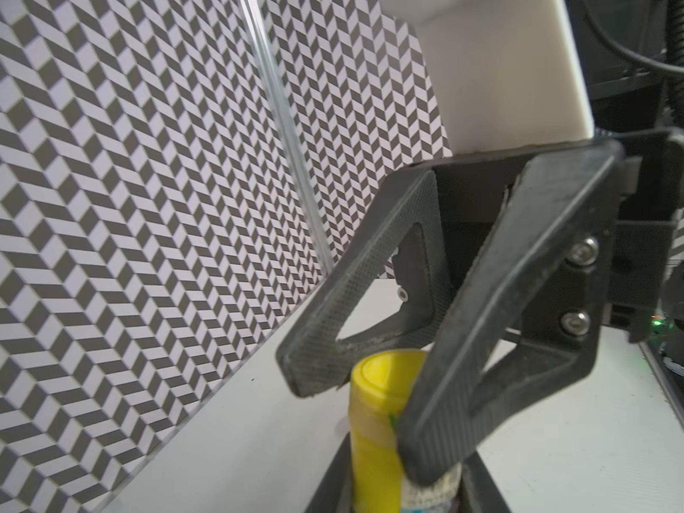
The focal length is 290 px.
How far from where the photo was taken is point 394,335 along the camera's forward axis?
4.23 inches

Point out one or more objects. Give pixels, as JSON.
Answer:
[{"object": "upright yellow jar", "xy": [373, 445]}]

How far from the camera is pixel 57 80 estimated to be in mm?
431

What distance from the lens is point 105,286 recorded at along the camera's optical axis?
1.494 feet

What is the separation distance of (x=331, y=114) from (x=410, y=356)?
720 millimetres

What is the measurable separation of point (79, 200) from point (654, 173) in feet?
1.830

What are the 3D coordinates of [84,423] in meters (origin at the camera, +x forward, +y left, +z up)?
(0.427, 0.328, -0.205)

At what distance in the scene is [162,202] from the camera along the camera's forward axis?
1.708ft

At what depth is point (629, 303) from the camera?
78 millimetres

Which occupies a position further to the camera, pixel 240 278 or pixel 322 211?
pixel 322 211

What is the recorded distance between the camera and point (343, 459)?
0.253 ft

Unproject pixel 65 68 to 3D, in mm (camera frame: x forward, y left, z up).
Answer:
(437, 329, 213)

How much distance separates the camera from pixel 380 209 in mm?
105

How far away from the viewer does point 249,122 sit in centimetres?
67.7

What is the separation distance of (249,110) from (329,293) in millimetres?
685

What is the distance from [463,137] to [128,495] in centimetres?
59.5

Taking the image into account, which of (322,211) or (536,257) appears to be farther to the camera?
(322,211)
